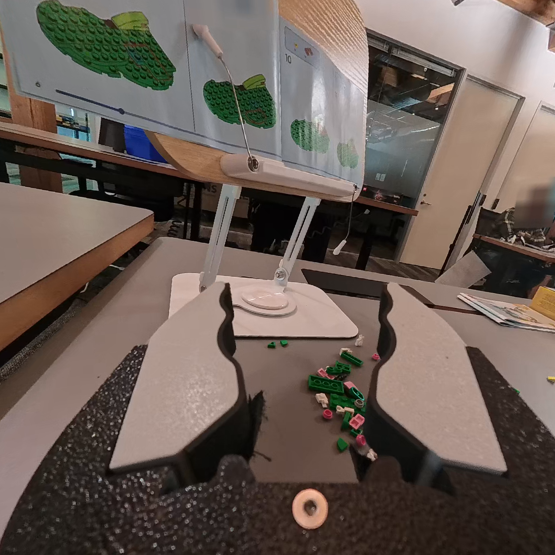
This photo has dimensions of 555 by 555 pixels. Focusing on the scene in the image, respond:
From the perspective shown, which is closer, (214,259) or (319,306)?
(214,259)

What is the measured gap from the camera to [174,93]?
0.220 metres

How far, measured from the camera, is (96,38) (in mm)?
186

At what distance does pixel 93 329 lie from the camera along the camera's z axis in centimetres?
28.1

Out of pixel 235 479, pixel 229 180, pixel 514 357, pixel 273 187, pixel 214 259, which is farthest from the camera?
pixel 514 357

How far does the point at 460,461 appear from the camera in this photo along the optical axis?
53 mm

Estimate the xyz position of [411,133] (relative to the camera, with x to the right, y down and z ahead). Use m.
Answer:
(1.756, -1.812, 3.814)

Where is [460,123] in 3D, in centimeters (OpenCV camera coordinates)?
(240.2, -196.2, 379.1)

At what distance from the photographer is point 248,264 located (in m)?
0.544

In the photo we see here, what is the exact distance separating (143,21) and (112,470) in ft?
0.803

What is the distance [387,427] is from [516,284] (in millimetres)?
3256

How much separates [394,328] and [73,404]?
0.212 metres

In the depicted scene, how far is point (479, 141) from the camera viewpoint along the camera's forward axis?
3889 millimetres

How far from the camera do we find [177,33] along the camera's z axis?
0.219m

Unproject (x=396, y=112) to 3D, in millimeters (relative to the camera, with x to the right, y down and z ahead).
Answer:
(1504, -2014, 3720)

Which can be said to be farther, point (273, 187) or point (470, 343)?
point (470, 343)

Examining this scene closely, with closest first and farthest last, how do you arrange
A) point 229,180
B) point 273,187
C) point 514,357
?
point 229,180 < point 273,187 < point 514,357

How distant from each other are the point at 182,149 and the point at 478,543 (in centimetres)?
24.9

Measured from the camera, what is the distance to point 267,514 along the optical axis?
45 millimetres

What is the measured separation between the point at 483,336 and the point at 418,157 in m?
4.169

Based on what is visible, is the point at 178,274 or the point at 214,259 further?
the point at 178,274

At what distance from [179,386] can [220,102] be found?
23.5 centimetres

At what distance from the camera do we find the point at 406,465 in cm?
6.1
